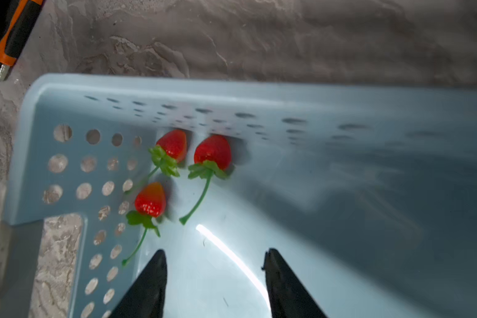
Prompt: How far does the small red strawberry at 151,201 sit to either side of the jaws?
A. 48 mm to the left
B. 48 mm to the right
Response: A

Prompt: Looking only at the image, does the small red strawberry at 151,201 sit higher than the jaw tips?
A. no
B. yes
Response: B

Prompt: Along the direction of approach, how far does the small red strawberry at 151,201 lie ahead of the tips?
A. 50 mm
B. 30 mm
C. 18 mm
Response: A

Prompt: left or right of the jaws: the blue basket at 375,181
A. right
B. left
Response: A

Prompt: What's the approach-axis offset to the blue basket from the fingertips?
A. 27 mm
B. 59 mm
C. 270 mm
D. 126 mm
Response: A

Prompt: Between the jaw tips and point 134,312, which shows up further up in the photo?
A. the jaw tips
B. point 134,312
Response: A

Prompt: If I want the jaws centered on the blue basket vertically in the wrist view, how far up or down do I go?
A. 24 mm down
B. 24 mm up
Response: B

